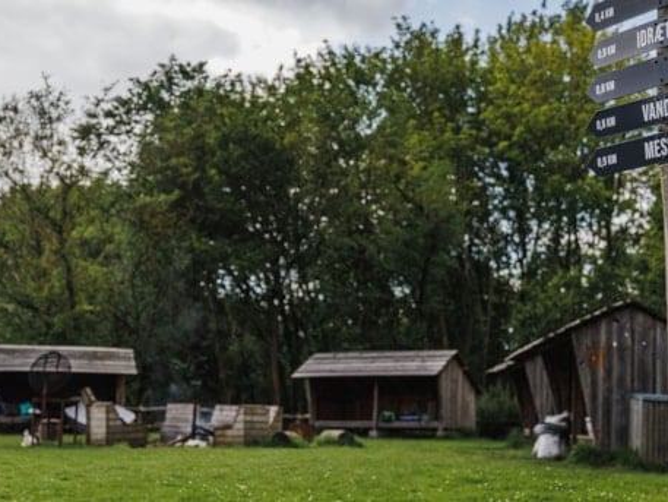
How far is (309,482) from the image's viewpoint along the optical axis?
49.5 ft

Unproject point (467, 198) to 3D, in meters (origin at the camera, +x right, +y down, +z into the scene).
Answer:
(5.55, -2.19, 44.53)

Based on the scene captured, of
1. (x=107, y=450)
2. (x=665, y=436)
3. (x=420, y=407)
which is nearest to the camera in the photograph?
(x=665, y=436)

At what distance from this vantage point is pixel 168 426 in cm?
2782

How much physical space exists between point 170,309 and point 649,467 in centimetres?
2594

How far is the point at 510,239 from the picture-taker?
1823 inches

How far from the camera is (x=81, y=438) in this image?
91.1ft

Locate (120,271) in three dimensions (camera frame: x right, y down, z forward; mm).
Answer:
(-7910, 759, 40024)

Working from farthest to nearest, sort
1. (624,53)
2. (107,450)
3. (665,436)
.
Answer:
(107,450) > (665,436) > (624,53)

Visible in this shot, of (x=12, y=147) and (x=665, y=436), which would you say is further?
(x=12, y=147)

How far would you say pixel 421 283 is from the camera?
44.3 meters

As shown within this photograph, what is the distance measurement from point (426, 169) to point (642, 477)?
26.8 m

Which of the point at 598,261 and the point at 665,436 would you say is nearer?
the point at 665,436

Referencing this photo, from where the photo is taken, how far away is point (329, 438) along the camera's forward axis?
28.0 m

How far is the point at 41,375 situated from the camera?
87.6ft

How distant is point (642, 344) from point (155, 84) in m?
28.8

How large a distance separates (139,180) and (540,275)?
1706cm

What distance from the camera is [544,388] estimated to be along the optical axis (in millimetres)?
25119

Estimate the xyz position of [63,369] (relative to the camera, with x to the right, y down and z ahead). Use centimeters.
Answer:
(-708, 310, 2832)

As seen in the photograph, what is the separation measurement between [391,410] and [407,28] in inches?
731

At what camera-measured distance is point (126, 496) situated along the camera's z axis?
13.0m

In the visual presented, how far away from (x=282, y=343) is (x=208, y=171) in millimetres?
9281

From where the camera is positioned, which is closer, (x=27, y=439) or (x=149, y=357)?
(x=27, y=439)
